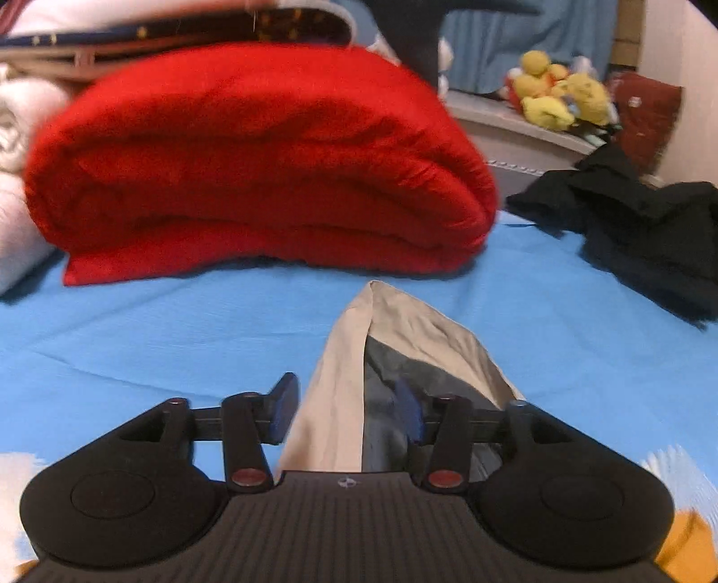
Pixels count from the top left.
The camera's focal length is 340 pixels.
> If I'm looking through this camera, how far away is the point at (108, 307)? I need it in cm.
Its depth is about 30.9 cm.
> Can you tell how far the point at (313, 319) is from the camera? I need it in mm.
326 mm, roughly.
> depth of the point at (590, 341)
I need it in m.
Around 0.323 m.
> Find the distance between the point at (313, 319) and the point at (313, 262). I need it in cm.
Somewhere around 7.5 cm.
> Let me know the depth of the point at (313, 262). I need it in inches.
Roughly 14.6 in from the viewpoint.
